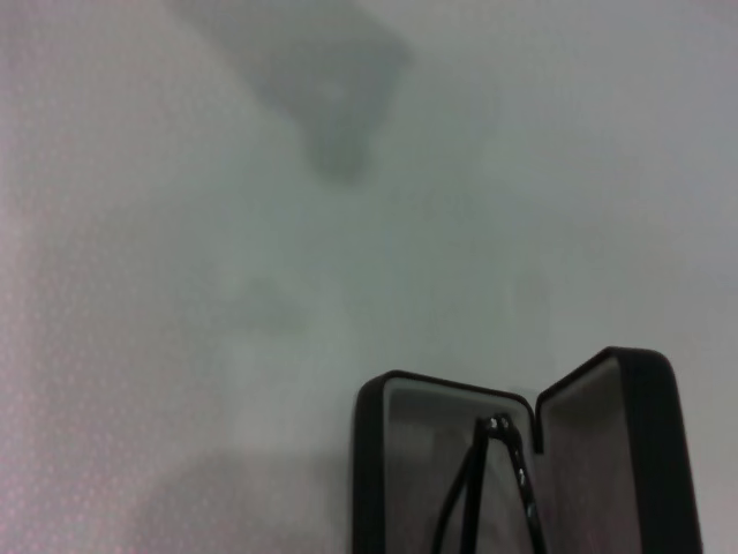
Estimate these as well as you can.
The surface at (479,105) lies at a distance from the surface at (301,30) of about 9.3 cm.
The estimated depth of the surface at (663,57) from the camera is 44.4 cm.
Measured from the camera, the closer of the surface at (301,30) and the surface at (496,74) is the surface at (301,30).
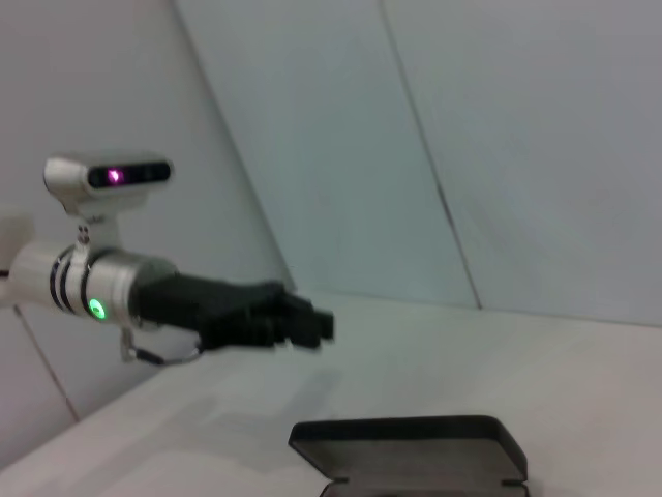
The surface at (263,399) lies at a distance from the surface at (543,259) of about 34.8 cm.
The estimated depth of the surface at (543,259) from the camera is 62.4 cm.
Measured from the camera, the closer of the surface at (215,138) and the surface at (515,421) is the surface at (515,421).
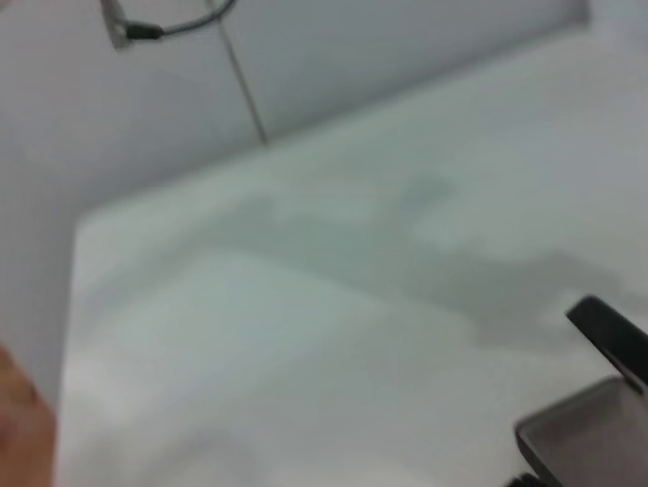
The surface at (108,118) lies at a distance from the surface at (504,378) of about 52.1 cm.
The estimated depth of the surface at (280,440) from the camera is 45.5 cm.
Measured from the camera, the closer of the surface at (643,184) and the surface at (310,485) is the surface at (310,485).
